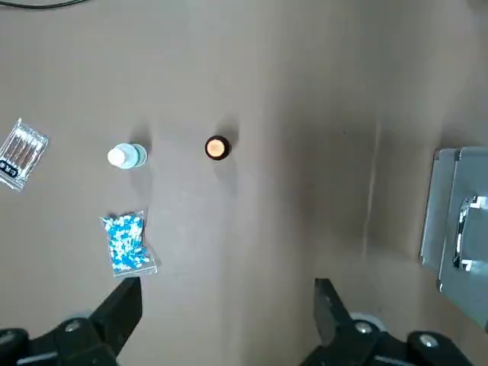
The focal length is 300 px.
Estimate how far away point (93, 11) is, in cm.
56.2
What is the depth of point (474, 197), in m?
0.42
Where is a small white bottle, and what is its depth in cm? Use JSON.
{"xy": [126, 155], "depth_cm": 51.0}
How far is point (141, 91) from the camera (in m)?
0.58
